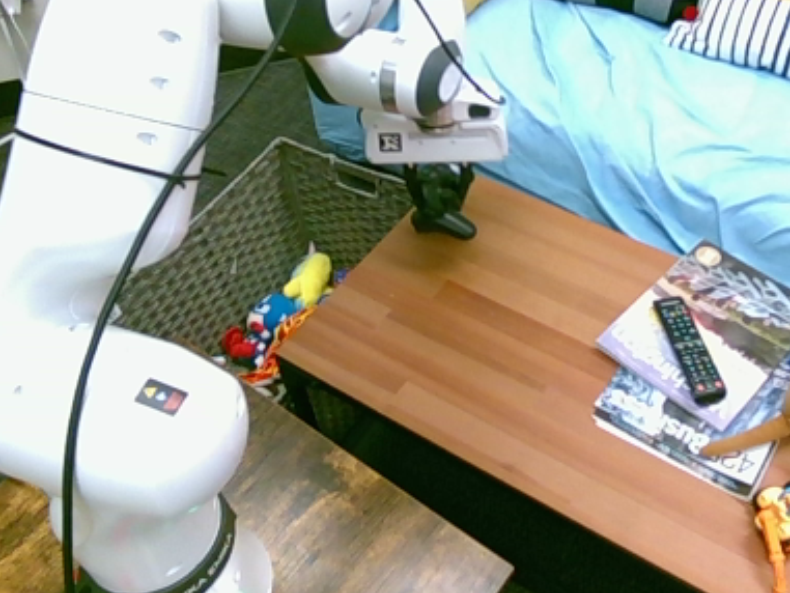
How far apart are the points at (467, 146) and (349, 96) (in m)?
0.22
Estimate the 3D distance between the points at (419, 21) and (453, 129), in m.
0.19
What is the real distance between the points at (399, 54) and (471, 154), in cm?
23.8
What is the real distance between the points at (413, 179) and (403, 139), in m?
0.07
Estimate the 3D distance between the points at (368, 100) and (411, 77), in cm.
6.6
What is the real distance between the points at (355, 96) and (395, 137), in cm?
16.2
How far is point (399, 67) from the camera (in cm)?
98.4
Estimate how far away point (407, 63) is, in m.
0.98
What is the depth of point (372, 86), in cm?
99.6
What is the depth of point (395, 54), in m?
0.99
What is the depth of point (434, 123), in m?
1.12
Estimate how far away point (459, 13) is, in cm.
104.3
